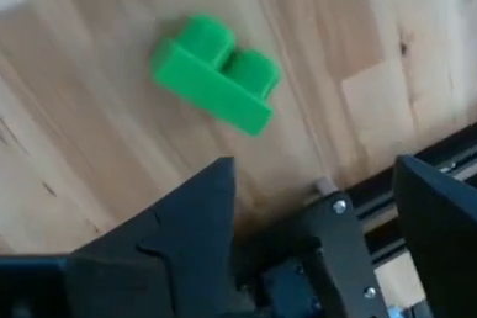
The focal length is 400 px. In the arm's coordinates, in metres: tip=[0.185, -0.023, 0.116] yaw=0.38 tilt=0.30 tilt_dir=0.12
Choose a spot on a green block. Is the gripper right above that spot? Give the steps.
Green block: at (217, 74)
Spot straight below the gripper: (232, 43)
Offset right in the picture ≈ -0.014 m
Offset up in the picture ≈ -0.005 m
Picture right, in the arm's axes = (cos(yaw), sin(yaw)) = (cos(0.38), sin(0.38)) = (0.929, 0.371)
Picture up, in the arm's axes = (-sin(yaw), cos(yaw)) = (-0.371, 0.929)
Move = offset right × picture right + offset up × picture up = -0.014 × (0.929, 0.371) + (-0.005) × (-0.371, 0.929) = (-0.011, -0.010) m
New position = tip + move = (0.185, -0.023) + (-0.011, -0.010) = (0.174, -0.033) m
Length of the move = √((-0.011)² + (-0.010)²) = 0.015 m
Lined up (within 0.02 m)? 0.015 < 0.02, so yes
